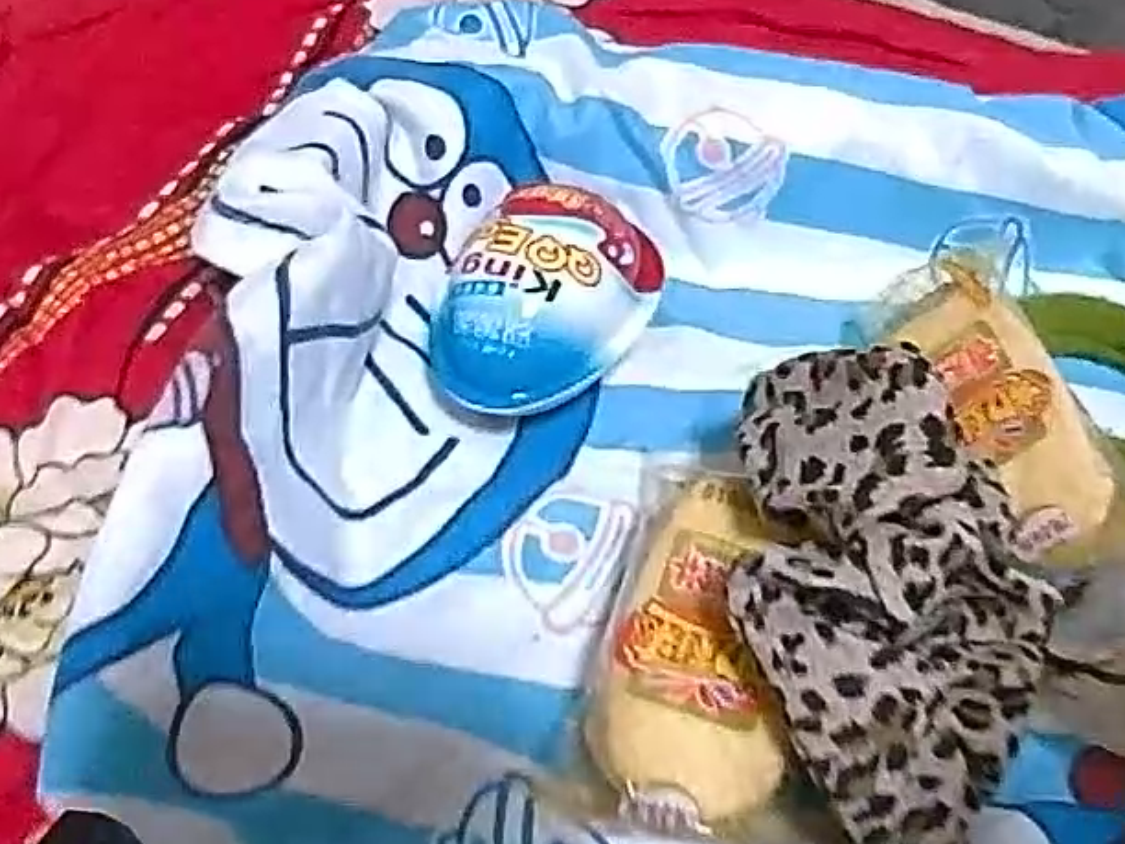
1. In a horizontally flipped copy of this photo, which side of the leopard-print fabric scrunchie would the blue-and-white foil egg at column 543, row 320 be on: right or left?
right
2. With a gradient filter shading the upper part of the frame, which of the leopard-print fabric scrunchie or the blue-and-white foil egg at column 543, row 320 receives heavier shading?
the blue-and-white foil egg
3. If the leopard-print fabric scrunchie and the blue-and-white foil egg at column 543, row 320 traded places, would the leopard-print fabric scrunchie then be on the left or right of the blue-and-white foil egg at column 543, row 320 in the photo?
left
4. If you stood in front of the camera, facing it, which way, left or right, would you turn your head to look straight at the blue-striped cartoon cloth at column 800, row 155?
left
